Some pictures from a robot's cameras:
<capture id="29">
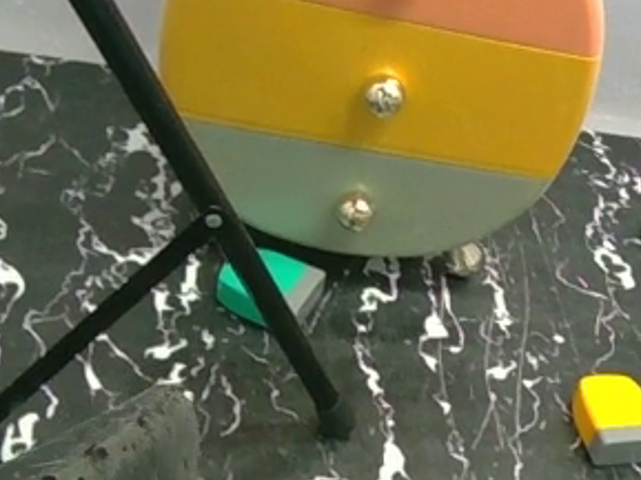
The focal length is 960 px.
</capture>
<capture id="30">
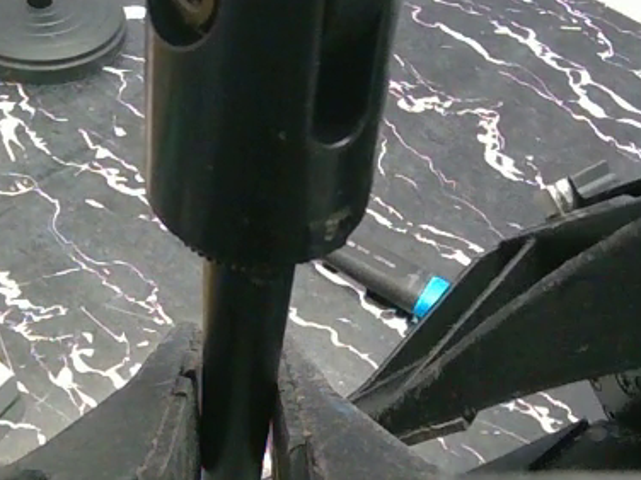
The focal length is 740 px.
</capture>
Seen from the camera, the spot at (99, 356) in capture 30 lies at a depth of 13.5 inches.
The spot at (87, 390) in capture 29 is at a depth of 19.9 inches.
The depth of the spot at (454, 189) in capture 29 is 21.8 inches.
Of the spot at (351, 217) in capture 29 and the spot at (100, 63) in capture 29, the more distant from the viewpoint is the spot at (100, 63) in capture 29.
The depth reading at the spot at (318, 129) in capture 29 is 20.9 inches.
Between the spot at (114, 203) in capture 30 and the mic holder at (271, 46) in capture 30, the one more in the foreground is the mic holder at (271, 46) in capture 30.
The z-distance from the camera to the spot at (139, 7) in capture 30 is 20.4 inches.
